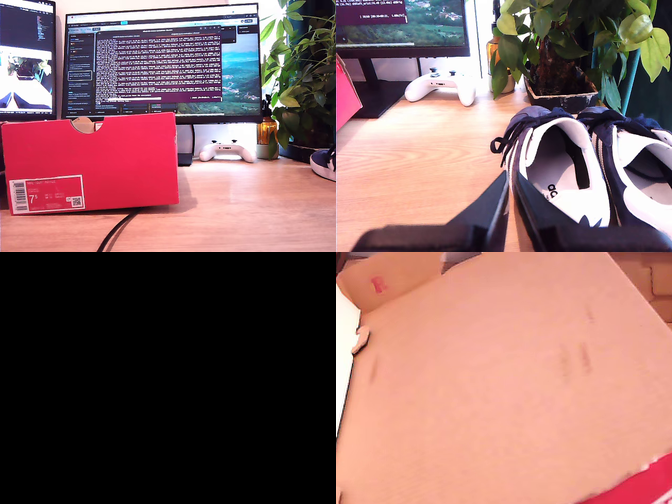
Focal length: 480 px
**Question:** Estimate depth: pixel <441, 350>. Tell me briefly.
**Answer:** The camera sees pixel <441, 350> at a depth of 0.322 m.

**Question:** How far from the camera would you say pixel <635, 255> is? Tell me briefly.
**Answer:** Along the camera's viewing axis, pixel <635, 255> is 0.456 m out.

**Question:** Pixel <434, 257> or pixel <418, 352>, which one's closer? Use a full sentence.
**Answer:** In this photo, of pixel <418, 352> and pixel <434, 257>, the one closer to the camera is pixel <418, 352>.

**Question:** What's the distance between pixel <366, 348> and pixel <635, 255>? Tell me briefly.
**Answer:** Going straight from pixel <366, 348> to pixel <635, 255> covers 0.250 m.

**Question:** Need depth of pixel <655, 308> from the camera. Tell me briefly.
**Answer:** The range from the camera to pixel <655, 308> is 0.487 m.

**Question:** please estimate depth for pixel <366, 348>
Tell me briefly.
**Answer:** Looking through the camera, pixel <366, 348> is about 0.378 m away.

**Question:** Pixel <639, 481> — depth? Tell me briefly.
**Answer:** Pixel <639, 481> is at a depth of 0.147 m.

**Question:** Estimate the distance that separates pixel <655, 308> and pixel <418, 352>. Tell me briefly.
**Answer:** As the crow flies, pixel <655, 308> to pixel <418, 352> is 0.257 m.

